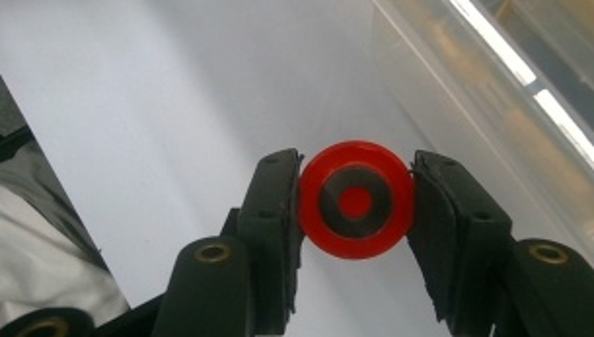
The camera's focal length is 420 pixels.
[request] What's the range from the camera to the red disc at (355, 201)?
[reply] approx. 3.6 inches
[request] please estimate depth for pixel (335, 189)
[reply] approx. 3.6 inches
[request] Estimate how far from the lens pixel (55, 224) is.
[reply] approx. 15.3 inches
